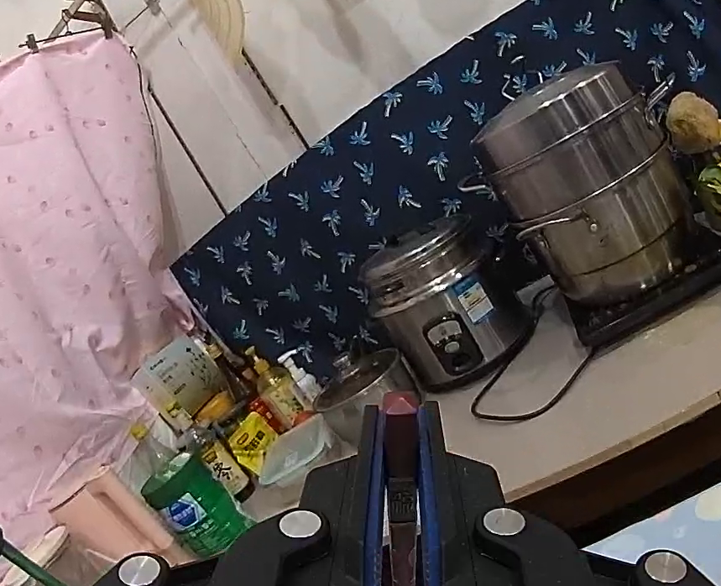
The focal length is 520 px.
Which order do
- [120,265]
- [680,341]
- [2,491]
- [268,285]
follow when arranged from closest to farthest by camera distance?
[680,341]
[2,491]
[120,265]
[268,285]

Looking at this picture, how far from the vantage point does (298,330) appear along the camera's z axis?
1317mm

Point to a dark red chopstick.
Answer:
(402, 570)

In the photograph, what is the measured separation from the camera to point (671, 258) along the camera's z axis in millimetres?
667

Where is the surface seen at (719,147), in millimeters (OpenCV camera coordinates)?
(587, -244, 685)

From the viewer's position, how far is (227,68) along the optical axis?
3.993 ft

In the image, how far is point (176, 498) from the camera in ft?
2.514

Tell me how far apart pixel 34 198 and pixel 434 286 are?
888mm

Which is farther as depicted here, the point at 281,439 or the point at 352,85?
the point at 352,85

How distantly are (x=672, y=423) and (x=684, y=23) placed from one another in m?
0.779

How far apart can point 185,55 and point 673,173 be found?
1.184 meters

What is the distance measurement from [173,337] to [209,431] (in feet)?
1.126

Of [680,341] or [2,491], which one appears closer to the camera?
[680,341]

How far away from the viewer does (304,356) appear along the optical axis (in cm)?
135.2

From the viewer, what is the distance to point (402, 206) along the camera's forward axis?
110.8 centimetres

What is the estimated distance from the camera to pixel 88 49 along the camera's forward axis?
1.123 m

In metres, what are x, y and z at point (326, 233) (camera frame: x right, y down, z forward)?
(-0.079, -0.134, 1.178)

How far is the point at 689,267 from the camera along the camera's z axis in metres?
0.661
